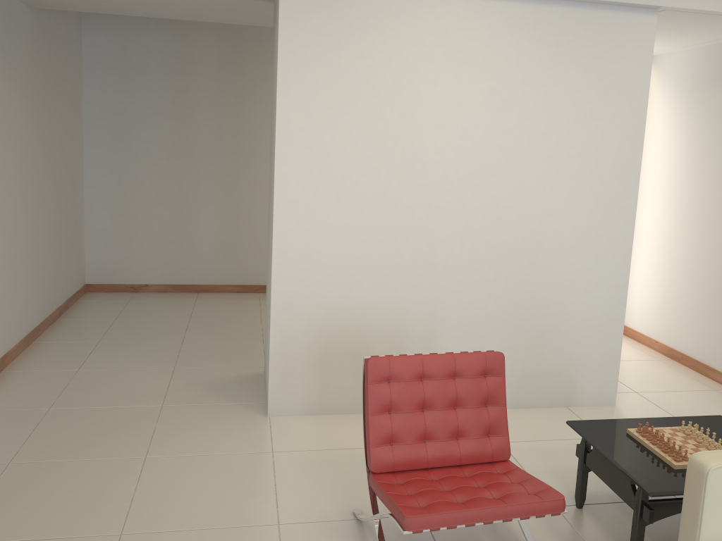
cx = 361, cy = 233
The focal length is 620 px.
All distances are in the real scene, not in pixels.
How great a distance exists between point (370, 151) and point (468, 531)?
2206mm

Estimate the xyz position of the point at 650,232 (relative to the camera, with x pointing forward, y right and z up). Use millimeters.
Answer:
(5992, 2779, 8)

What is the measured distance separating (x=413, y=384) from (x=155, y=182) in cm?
504

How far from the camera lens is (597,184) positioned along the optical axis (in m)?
4.24

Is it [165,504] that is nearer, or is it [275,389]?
[165,504]

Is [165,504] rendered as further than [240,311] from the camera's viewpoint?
No

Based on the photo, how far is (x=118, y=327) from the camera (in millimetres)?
5818

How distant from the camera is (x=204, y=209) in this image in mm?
7163

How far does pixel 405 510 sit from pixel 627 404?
9.18ft

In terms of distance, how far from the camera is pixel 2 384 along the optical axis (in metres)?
4.37

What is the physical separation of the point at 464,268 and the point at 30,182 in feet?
11.9

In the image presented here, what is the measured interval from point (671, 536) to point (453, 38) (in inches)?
117

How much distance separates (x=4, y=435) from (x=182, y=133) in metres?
4.07

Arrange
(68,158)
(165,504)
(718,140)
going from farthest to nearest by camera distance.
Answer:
(68,158)
(718,140)
(165,504)

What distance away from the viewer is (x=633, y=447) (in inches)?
116

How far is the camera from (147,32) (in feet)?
22.3

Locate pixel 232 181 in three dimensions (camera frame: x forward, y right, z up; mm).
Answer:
(7173, -1479, 601)

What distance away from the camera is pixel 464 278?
4166 mm

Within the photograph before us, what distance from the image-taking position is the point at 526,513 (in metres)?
2.46

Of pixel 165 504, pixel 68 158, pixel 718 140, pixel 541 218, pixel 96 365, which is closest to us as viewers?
pixel 165 504

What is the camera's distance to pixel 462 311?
4195 mm

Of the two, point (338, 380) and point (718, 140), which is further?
point (718, 140)

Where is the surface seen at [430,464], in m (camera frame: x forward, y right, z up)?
(2.83, 0.31, -1.05)
